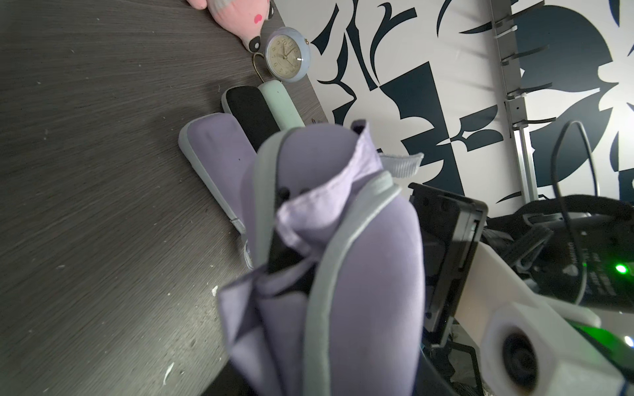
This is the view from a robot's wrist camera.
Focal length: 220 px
Prompt: From the camera, how far is the spot at pixel (543, 140)?
Response: around 56.3 centimetres

Prompt: How far into the scene is the spot at pixel (62, 127), counting from the camera?
Response: around 18.9 centimetres

Prompt: How far into the scene is the spot at pixel (425, 107), counting from the camera?
Response: around 62.5 centimetres

Prompt: How distant is the spot at pixel (543, 140) from the spot at pixel (435, 105)?
Response: around 27.4 centimetres

Prompt: How much distance separates the camera from the spot at pixel (413, 149)?
Response: around 69.3 centimetres

Prompt: I want to know how far the spot at pixel (386, 12) is from the camera.
Response: around 55.4 centimetres

Prompt: distance camera the spot at pixel (183, 134)
Response: around 24.9 centimetres

Prompt: What's the distance to the spot at pixel (435, 105) from the camera position?
Response: around 61.5 centimetres

